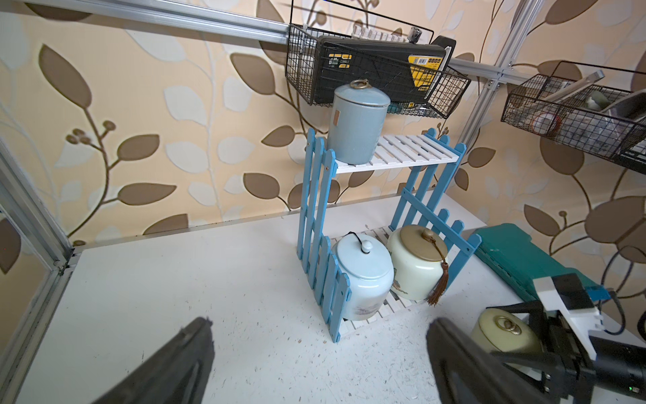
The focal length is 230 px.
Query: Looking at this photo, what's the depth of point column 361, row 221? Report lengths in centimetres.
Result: Estimated at 68.5 cm.
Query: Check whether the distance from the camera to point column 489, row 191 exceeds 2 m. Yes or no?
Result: No.
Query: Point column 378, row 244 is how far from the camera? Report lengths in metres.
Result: Around 0.417 m.
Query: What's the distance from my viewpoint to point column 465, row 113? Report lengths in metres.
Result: About 0.814 m.
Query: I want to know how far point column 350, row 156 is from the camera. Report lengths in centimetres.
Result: That's 33.2 cm.
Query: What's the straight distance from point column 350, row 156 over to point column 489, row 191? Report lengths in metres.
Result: Around 0.765 m, point to point.
